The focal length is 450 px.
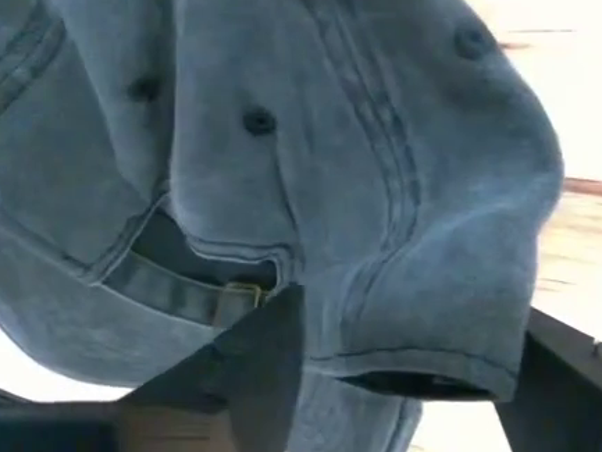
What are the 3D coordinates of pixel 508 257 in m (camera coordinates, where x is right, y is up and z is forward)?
(0.040, -0.006, 0.083)

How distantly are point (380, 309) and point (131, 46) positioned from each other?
100 millimetres

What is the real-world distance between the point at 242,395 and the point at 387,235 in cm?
6.1

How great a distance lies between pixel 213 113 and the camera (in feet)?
0.40

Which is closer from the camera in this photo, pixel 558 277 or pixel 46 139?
pixel 558 277

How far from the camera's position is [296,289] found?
101 millimetres

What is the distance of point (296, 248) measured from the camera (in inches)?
5.43

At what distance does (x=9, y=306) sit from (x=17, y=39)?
96mm

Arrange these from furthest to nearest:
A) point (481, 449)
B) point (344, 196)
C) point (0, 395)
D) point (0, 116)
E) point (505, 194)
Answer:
point (0, 395), point (481, 449), point (0, 116), point (344, 196), point (505, 194)

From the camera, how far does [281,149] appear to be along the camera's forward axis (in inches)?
4.87

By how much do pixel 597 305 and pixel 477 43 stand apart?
0.09 meters

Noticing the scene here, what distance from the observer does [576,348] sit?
0.219 ft

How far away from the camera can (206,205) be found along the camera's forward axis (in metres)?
0.14

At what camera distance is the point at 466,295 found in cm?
8.4

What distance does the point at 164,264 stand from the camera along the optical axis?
17.0 cm

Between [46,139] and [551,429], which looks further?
[46,139]

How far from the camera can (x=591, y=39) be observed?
0.305ft

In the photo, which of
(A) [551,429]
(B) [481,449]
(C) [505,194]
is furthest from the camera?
(B) [481,449]

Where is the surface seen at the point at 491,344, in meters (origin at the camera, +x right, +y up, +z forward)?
(0.035, -0.022, 0.080)

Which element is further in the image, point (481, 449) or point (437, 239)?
point (481, 449)

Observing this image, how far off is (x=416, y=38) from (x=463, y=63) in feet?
0.04

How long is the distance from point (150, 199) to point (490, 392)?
126 mm

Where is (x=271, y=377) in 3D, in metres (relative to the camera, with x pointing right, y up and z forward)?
(-0.005, -0.025, 0.076)
